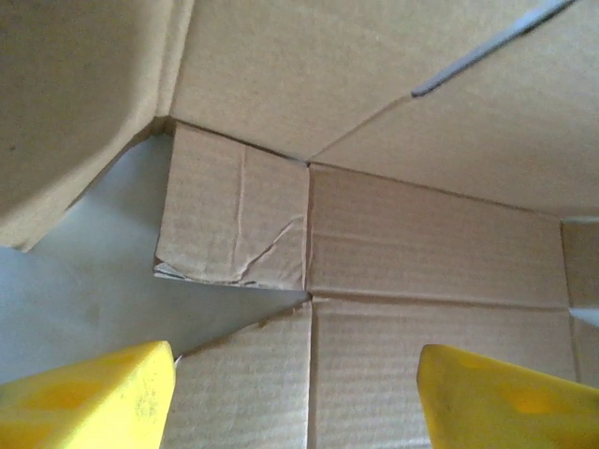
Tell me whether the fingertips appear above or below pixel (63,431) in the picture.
above
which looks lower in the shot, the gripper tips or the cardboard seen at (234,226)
the gripper tips
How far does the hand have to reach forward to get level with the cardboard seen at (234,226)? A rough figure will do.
0.04m
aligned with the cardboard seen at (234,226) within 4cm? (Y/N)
Y
